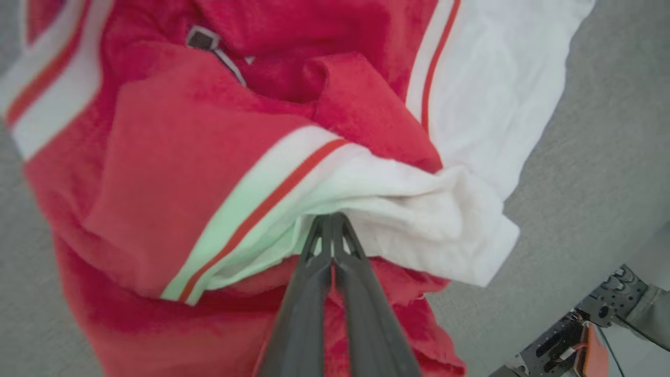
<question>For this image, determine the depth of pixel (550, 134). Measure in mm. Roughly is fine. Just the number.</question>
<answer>148</answer>
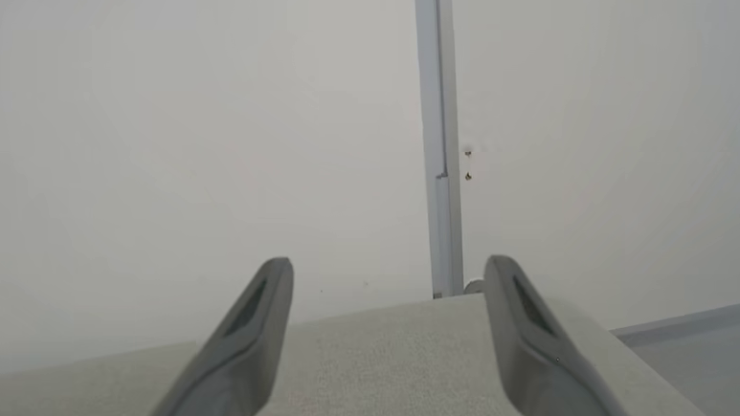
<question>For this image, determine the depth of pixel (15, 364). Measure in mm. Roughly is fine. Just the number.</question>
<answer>621</answer>
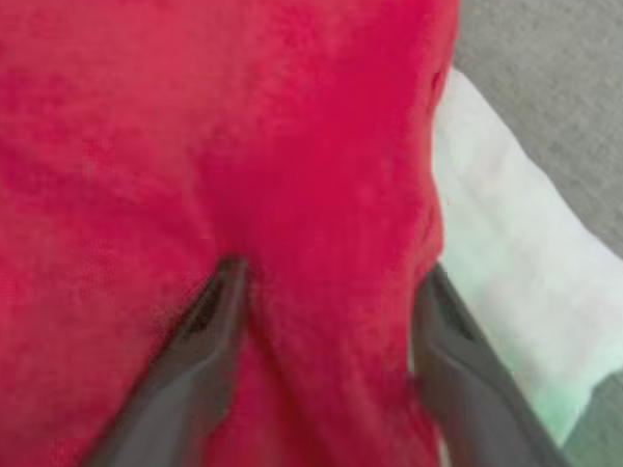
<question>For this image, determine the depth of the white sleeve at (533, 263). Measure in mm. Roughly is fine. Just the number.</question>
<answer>119</answer>
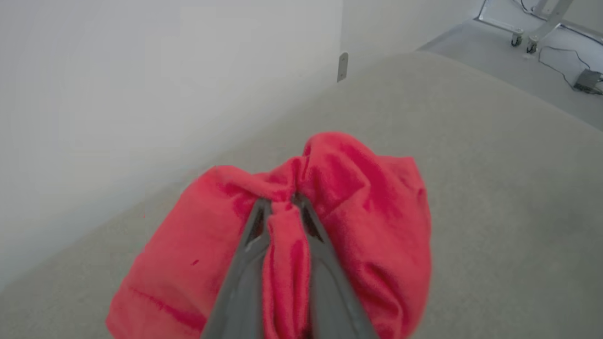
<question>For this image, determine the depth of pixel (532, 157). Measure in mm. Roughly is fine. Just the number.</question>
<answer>387</answer>
